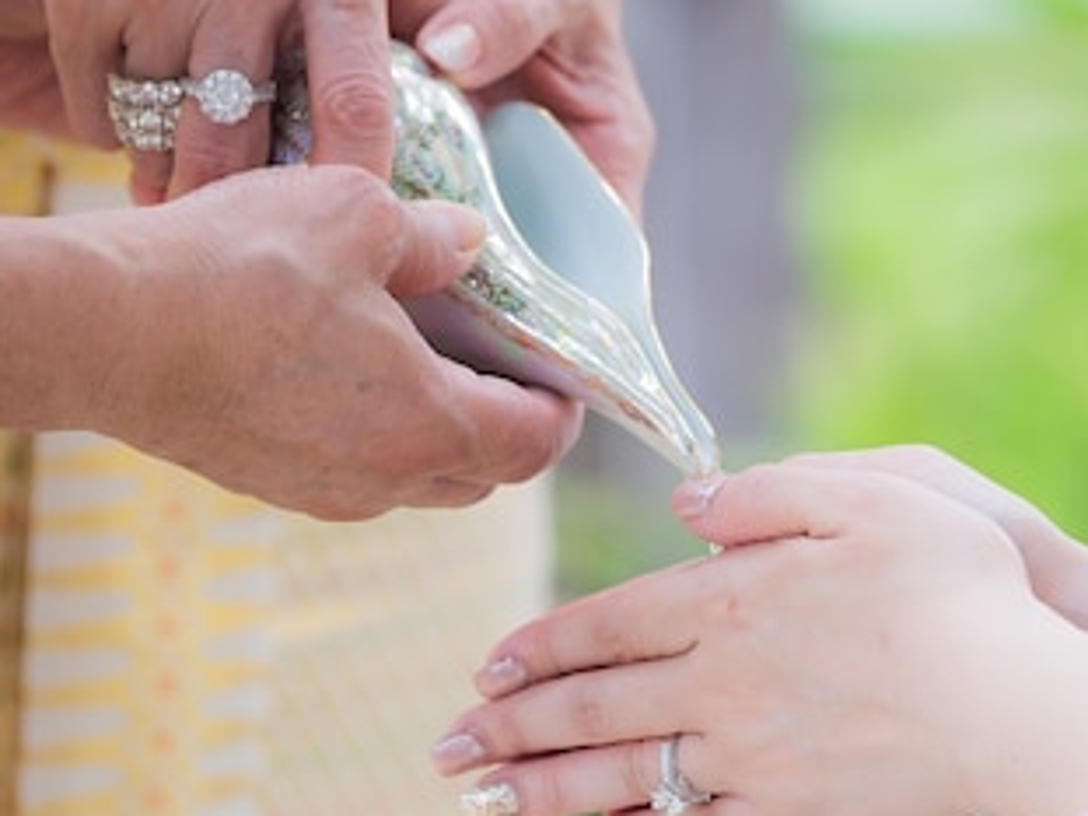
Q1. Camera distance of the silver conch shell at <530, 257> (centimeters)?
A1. Roughly 108.1 cm

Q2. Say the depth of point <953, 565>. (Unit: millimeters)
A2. Roughly 1009 mm

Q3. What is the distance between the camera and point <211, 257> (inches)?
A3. Roughly 39.6 in

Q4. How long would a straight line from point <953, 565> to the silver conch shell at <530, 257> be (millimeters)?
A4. Roughly 143 mm

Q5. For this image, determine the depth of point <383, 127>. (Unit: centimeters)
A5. Roughly 105.8 cm

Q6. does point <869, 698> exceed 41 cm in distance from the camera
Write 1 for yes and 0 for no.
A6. 1

